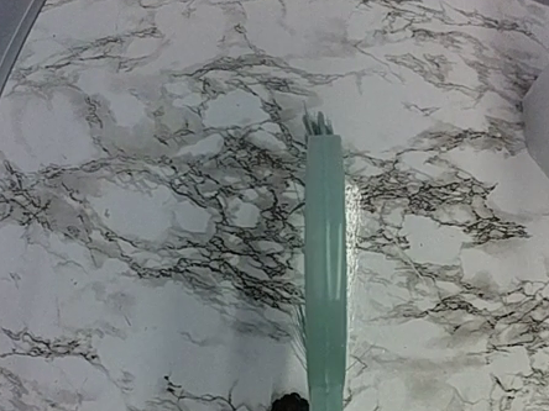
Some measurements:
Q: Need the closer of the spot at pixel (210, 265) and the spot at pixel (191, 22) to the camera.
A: the spot at pixel (210, 265)
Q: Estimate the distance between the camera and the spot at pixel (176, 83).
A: 0.376 metres
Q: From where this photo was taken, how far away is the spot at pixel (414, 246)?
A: 0.331 metres
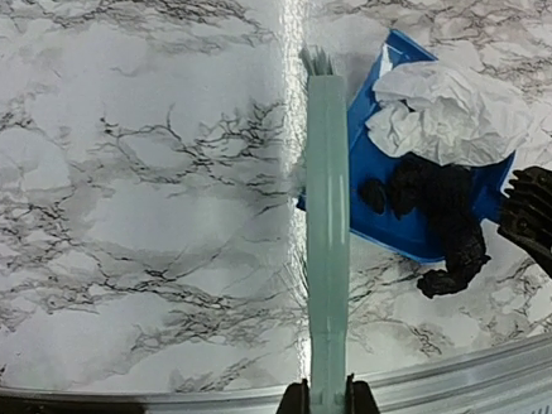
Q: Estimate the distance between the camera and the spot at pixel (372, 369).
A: 0.343 metres
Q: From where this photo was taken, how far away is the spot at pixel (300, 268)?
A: 0.326 metres
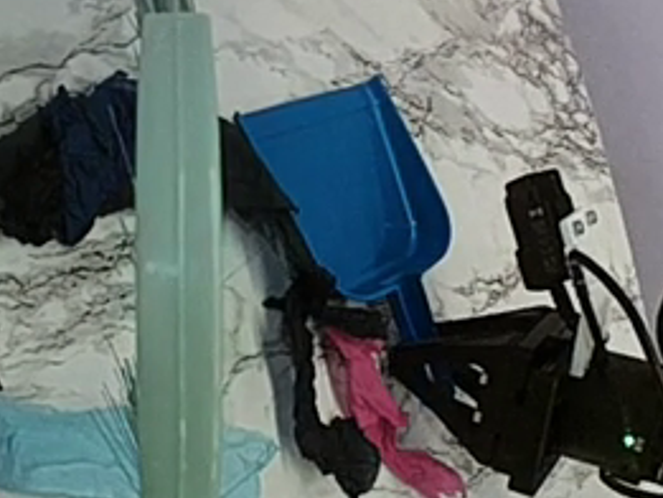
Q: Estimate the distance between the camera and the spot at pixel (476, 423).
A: 0.424 metres
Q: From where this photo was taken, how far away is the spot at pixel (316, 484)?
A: 0.418 metres
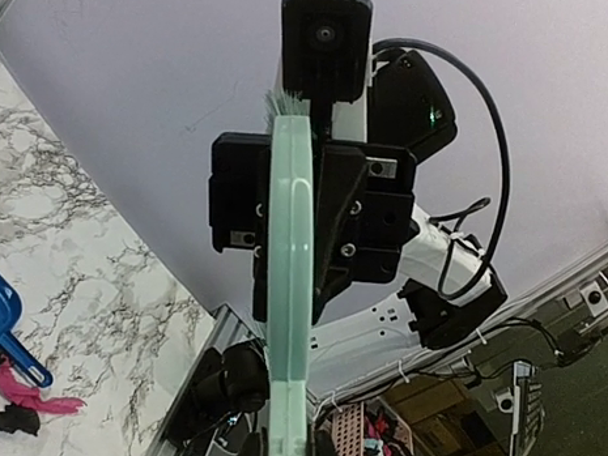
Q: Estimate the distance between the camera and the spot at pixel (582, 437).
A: 2.905 metres
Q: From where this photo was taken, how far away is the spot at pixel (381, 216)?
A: 0.222 metres
